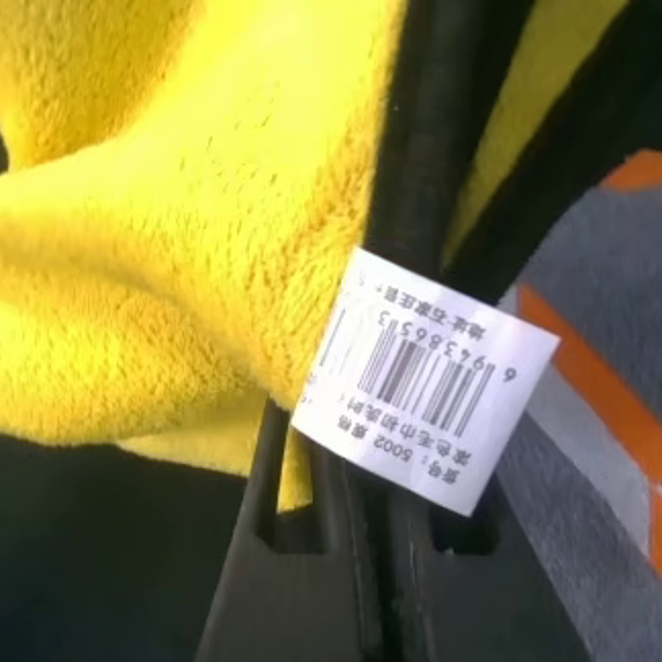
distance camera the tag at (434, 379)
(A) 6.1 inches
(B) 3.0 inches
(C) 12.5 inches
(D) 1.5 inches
B
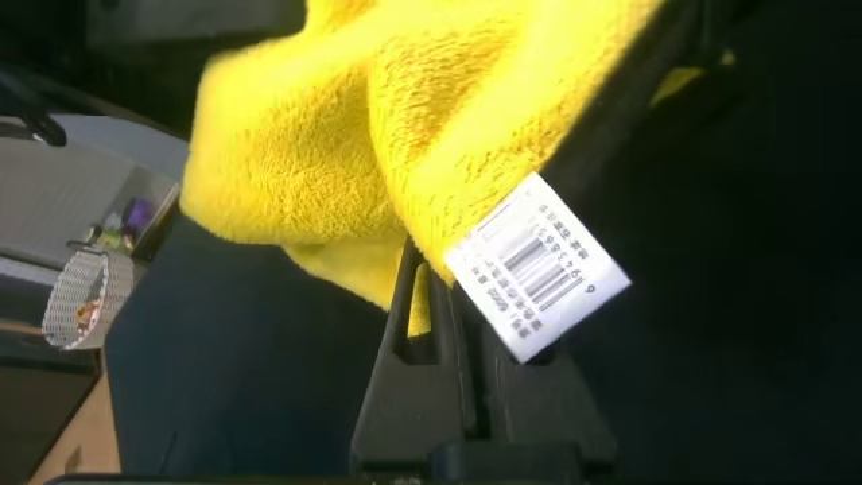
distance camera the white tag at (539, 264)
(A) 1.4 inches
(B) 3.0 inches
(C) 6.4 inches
B
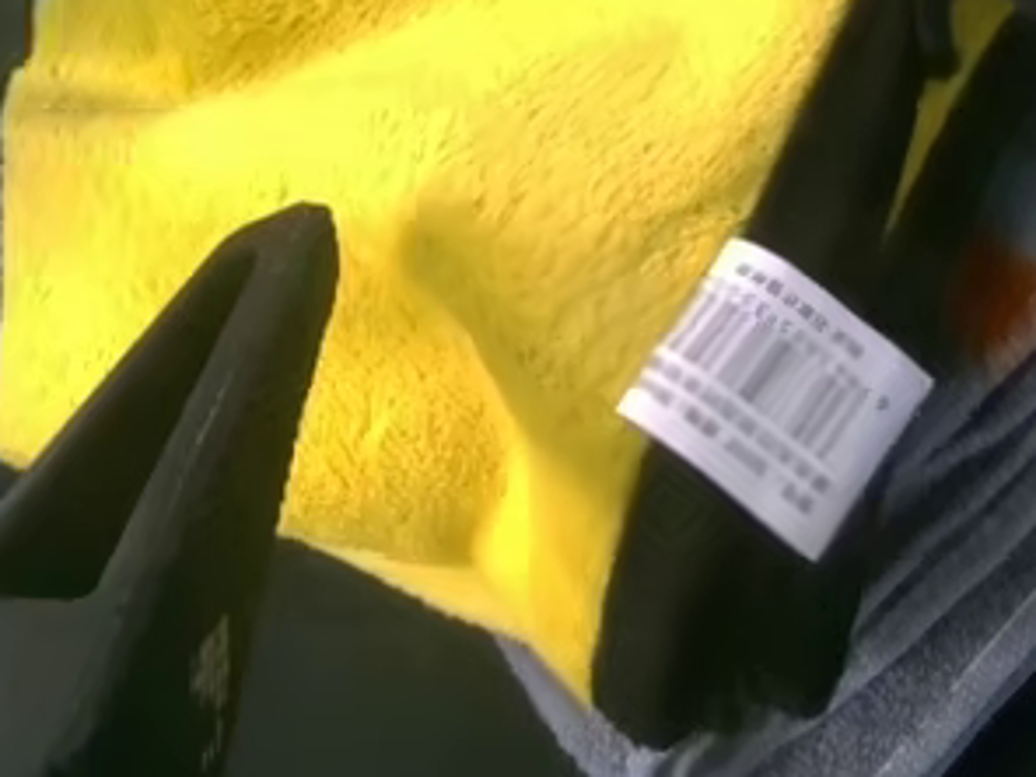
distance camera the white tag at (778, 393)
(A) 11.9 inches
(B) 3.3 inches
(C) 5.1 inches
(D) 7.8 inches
C
